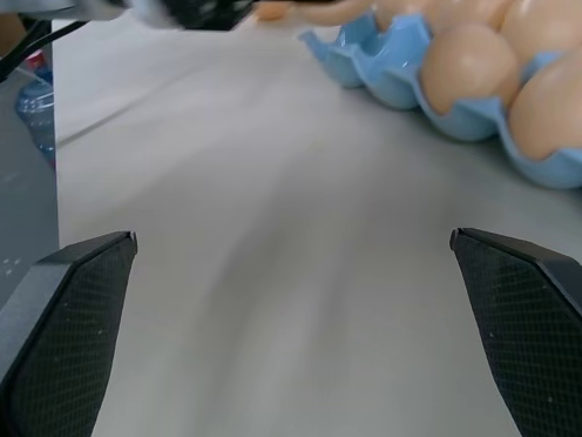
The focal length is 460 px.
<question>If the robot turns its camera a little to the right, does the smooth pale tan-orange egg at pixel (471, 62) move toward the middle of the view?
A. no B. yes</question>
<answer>B. yes</answer>
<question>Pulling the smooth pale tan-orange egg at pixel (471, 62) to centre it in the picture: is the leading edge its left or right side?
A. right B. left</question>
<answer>B. left</answer>
